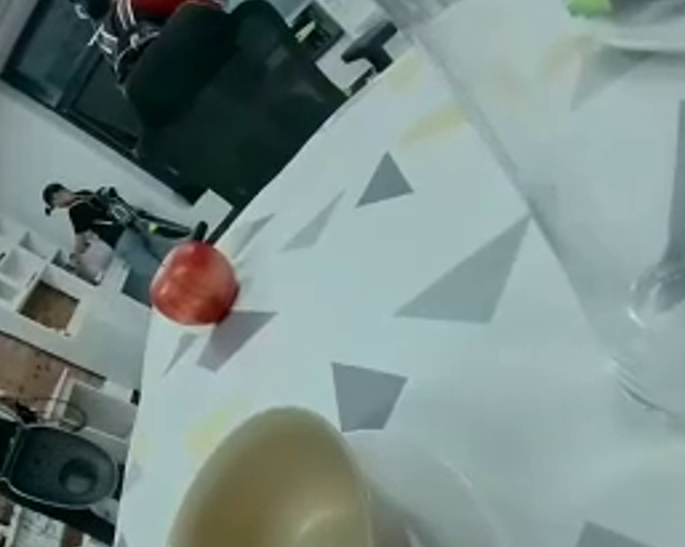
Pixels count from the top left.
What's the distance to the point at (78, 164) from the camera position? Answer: 346.4 cm
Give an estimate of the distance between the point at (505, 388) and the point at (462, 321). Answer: 4.1 cm
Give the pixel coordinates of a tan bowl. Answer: (265, 540)
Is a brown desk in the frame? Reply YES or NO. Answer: NO
